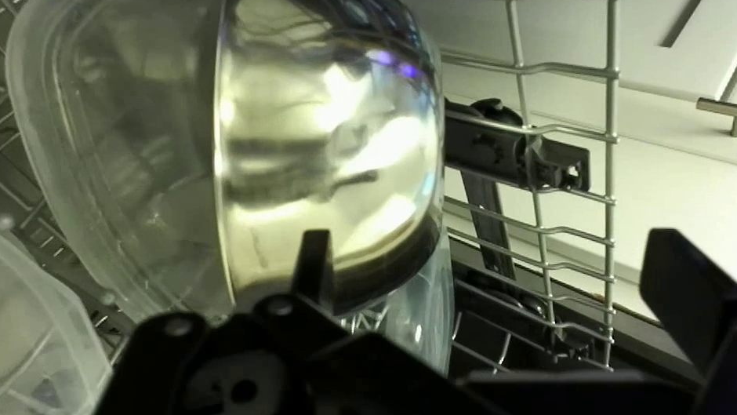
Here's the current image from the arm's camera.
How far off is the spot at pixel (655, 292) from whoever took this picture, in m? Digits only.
0.152
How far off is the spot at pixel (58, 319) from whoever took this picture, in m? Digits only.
0.199
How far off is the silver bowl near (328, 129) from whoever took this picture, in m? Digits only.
0.214
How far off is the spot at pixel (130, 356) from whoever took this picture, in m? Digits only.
0.100
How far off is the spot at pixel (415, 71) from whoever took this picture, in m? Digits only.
0.240
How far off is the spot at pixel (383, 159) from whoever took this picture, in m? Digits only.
0.229
